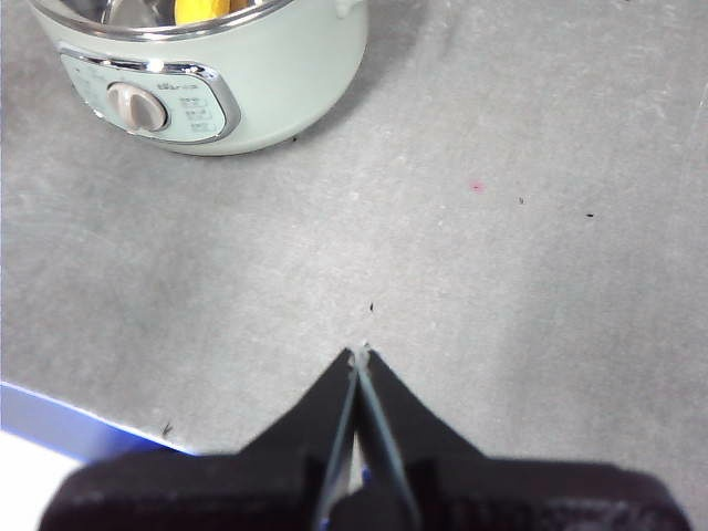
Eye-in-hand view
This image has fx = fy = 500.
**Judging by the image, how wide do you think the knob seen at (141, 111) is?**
approx. 4.0 centimeters

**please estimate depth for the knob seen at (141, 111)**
approx. 34.1 centimeters

